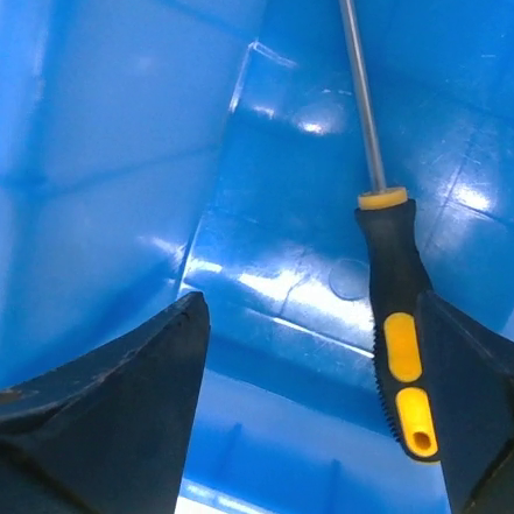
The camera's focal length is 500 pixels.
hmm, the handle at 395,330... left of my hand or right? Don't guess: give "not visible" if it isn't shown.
Right

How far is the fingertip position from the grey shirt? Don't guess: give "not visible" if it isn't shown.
not visible

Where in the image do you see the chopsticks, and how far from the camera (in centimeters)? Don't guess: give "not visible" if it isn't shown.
not visible

